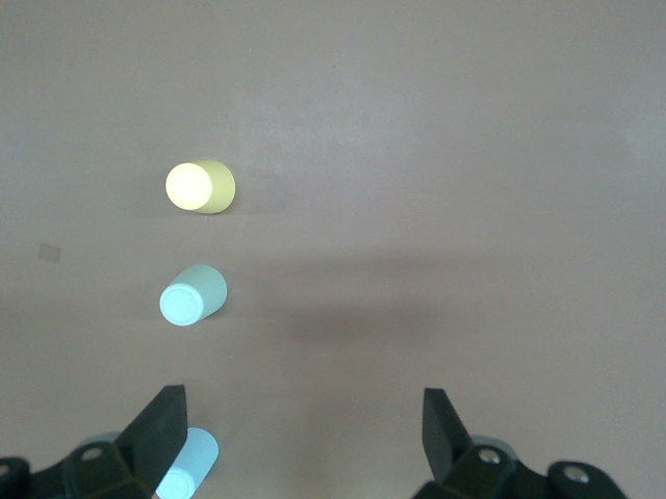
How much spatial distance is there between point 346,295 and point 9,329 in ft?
1.667

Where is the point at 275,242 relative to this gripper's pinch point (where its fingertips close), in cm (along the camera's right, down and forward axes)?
(-7.6, -7.2, 41.6)

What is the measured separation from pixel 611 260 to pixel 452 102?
1.076 ft

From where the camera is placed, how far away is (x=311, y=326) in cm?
59.9

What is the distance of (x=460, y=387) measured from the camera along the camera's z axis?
2.013ft

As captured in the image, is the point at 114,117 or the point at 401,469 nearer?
the point at 114,117

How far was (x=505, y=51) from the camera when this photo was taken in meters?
0.540

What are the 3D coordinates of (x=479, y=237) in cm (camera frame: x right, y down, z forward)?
(20.6, -2.0, 57.8)

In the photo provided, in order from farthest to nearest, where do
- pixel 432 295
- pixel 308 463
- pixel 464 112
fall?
pixel 308 463 > pixel 432 295 > pixel 464 112

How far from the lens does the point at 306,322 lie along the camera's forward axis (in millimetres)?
598

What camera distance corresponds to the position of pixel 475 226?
57.6cm

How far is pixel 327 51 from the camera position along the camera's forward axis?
0.540 m

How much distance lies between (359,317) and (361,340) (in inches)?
1.41

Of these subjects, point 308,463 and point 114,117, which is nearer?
point 114,117

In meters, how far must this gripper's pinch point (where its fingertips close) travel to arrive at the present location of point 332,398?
0.483

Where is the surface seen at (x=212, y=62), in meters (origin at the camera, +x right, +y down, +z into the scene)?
(-0.166, -0.255, 0.542)

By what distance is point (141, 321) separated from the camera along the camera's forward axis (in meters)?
0.599

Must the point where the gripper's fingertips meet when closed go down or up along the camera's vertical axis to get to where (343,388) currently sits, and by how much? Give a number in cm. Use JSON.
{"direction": "down", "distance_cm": 15.0}

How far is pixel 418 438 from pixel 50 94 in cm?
73.3

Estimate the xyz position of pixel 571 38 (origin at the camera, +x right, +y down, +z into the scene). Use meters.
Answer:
(0.319, -0.287, 0.538)

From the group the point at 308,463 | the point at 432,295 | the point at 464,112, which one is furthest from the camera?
the point at 308,463

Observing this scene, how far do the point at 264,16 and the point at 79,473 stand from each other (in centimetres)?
57.1

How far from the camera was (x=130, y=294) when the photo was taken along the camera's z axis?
1.943 ft

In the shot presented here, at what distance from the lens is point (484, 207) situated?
57.2 centimetres

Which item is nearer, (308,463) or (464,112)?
(464,112)

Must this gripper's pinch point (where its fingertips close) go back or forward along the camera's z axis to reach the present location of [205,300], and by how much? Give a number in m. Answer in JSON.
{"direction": "forward", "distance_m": 0.355}

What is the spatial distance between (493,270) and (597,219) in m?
0.164
